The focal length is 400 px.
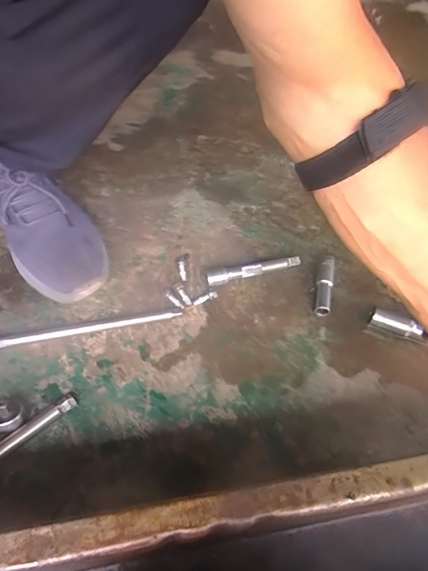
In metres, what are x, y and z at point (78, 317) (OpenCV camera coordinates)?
(-0.157, 0.037, 0.449)

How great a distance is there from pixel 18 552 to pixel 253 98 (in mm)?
713

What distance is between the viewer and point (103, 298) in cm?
46.5

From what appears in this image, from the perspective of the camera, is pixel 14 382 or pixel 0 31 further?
pixel 14 382

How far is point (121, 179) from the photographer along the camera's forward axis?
1.919ft

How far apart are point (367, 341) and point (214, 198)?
0.923ft

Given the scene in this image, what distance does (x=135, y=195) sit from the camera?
22.24 inches

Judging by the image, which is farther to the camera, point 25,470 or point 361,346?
point 361,346

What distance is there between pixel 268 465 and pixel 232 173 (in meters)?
0.418

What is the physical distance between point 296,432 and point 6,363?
1.019ft

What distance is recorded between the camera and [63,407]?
371mm

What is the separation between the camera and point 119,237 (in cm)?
51.9

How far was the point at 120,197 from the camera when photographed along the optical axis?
0.562 m

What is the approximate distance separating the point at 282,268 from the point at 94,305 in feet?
0.774

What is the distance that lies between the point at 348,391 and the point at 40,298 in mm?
364

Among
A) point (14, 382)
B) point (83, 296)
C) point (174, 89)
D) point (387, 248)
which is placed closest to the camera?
point (387, 248)

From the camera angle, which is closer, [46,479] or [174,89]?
[46,479]

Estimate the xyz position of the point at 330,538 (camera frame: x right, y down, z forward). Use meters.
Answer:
(0.103, 0.226, 0.344)

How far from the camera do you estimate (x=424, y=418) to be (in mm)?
423

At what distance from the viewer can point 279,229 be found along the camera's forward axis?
552mm

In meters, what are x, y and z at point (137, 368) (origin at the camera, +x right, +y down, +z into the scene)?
(-0.082, 0.089, 0.416)

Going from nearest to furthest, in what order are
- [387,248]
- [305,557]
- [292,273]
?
[387,248], [305,557], [292,273]

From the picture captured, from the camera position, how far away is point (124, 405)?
391 millimetres
